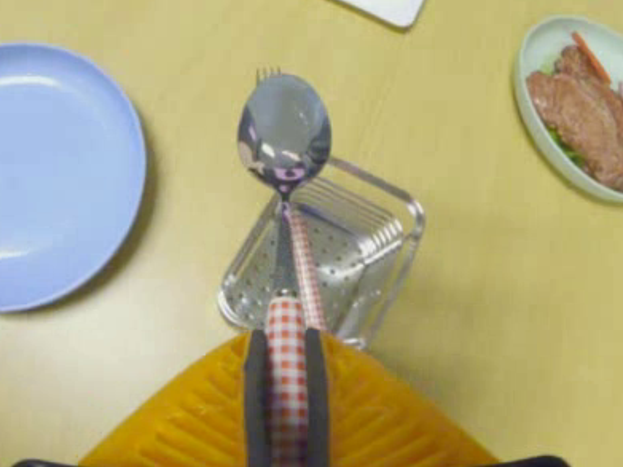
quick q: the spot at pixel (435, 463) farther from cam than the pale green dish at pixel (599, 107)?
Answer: no
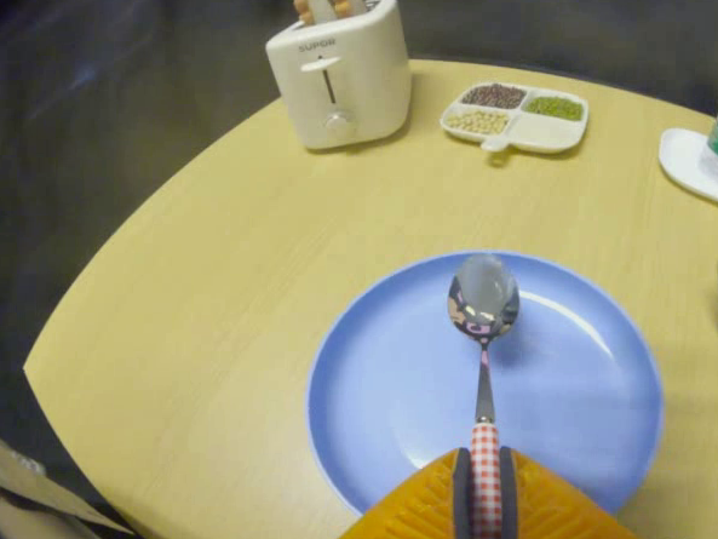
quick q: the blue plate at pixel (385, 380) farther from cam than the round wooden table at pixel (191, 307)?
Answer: no
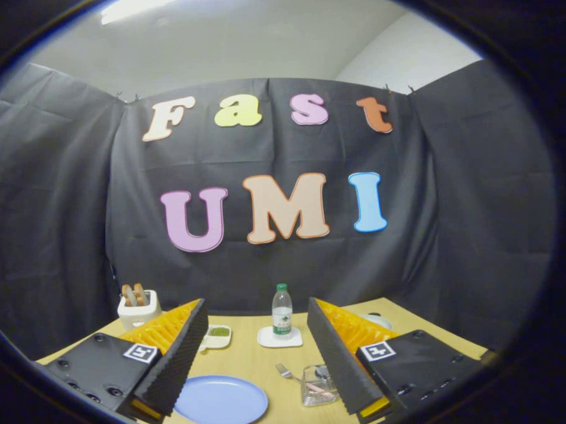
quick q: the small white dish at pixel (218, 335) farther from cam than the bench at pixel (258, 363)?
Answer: yes
